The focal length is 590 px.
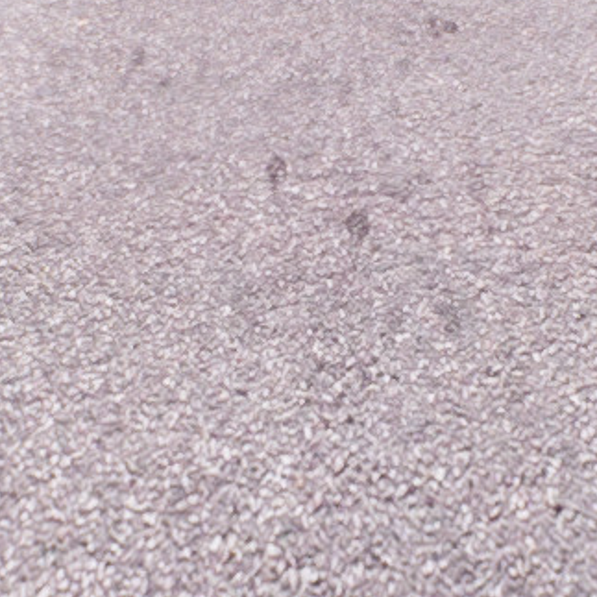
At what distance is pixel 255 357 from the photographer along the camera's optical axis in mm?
843

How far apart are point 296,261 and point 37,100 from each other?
66 centimetres

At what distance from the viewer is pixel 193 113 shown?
113cm

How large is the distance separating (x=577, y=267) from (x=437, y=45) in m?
0.60

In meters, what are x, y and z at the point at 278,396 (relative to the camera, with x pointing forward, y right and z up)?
(0.81, -0.02, -0.13)

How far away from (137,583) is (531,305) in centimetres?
62

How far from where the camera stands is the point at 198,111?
1136 mm

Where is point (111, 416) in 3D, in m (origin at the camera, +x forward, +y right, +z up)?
(0.82, -0.24, -0.15)

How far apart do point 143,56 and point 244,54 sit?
0.21 meters

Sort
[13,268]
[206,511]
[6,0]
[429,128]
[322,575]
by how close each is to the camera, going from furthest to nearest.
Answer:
1. [6,0]
2. [429,128]
3. [13,268]
4. [206,511]
5. [322,575]

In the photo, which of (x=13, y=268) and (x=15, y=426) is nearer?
(x=15, y=426)

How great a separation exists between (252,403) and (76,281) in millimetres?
352

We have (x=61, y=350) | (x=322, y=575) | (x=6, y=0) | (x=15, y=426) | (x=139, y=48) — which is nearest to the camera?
(x=322, y=575)

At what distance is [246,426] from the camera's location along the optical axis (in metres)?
0.79

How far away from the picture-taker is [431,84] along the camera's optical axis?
3.70 feet

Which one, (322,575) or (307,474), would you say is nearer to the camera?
(322,575)

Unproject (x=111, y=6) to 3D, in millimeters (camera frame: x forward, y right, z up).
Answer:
(1357, -420, 668)

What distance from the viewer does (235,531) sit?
0.72 metres

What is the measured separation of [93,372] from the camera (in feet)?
2.81

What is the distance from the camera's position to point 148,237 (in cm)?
98

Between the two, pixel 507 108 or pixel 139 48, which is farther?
pixel 139 48

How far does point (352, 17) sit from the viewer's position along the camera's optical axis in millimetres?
1268

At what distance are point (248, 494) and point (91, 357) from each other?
0.31 metres
